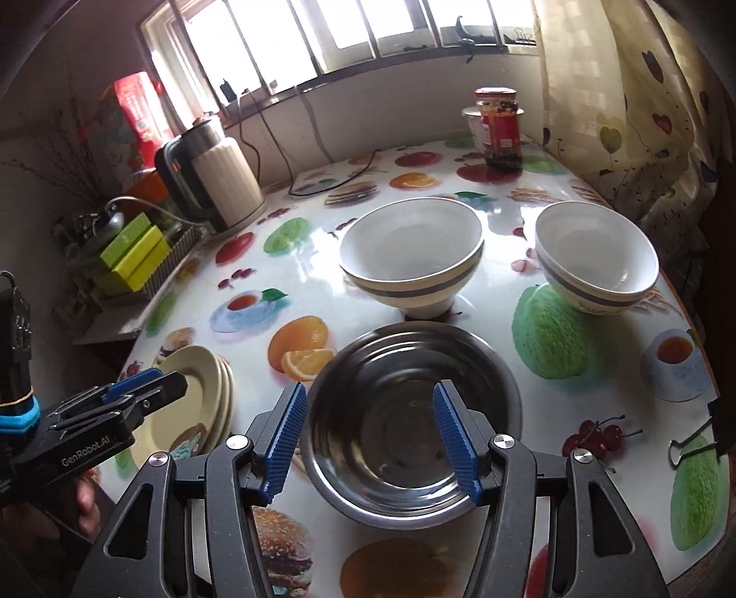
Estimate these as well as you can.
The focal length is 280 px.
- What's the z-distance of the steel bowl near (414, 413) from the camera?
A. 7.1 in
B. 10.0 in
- A
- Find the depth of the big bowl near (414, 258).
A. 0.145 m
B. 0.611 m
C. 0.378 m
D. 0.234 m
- D
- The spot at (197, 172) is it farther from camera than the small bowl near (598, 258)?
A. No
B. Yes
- B
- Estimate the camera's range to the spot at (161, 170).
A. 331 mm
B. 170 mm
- A
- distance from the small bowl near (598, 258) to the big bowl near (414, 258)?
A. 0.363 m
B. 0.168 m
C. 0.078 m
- B
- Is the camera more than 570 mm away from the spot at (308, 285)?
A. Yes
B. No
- B
